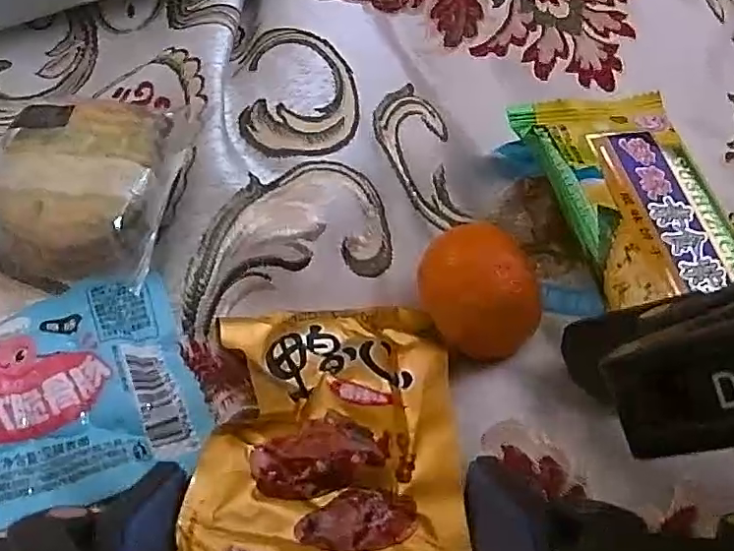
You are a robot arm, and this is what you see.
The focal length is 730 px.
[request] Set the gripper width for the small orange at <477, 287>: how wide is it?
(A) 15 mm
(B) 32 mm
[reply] (B)
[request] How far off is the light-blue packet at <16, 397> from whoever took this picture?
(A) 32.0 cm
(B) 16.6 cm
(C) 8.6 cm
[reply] (B)
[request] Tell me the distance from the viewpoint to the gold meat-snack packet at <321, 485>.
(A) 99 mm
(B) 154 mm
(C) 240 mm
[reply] (B)
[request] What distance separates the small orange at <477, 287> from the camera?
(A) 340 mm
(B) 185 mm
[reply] (B)
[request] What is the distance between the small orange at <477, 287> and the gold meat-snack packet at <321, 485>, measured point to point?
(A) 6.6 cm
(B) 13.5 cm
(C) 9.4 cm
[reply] (A)
